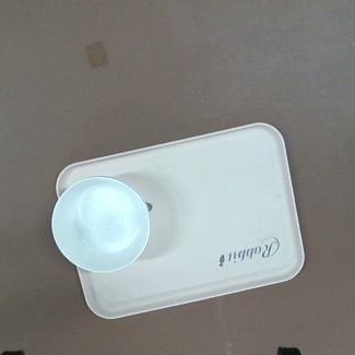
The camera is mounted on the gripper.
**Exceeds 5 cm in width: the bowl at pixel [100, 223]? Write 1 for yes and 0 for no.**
1

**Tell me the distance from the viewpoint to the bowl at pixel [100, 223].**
55.6 cm.

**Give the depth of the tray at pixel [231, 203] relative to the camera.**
57.0 cm.

